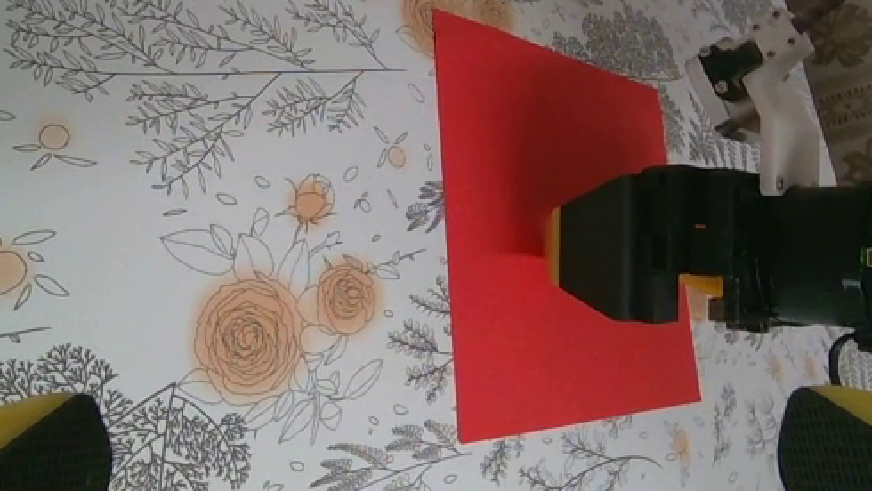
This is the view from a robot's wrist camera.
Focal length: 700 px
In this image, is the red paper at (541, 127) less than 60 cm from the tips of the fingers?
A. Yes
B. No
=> A
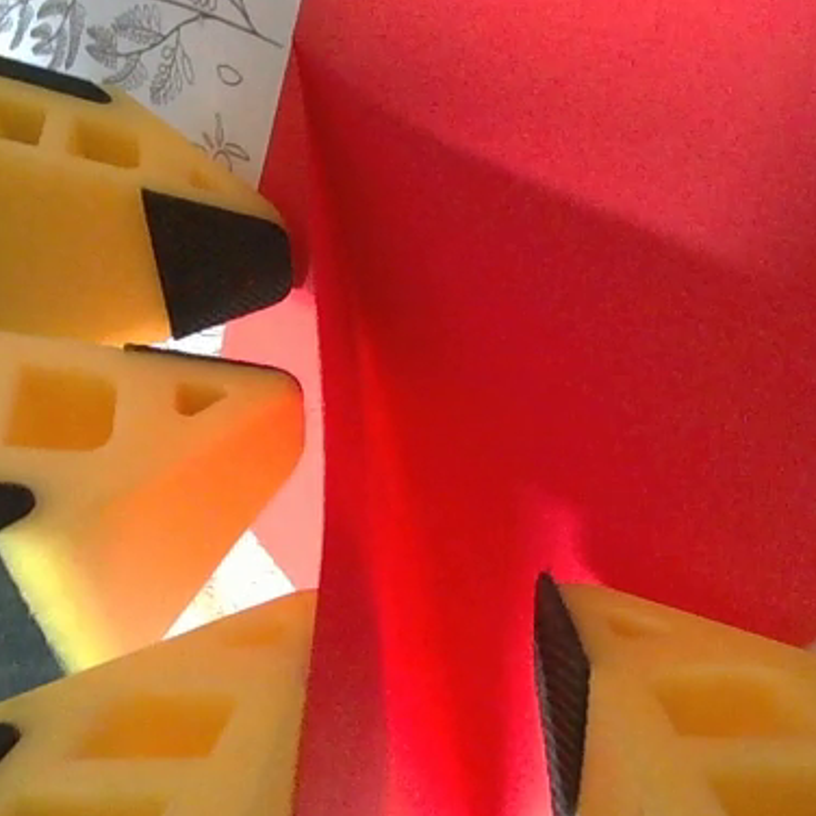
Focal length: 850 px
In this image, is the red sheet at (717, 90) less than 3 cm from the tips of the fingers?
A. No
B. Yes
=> A
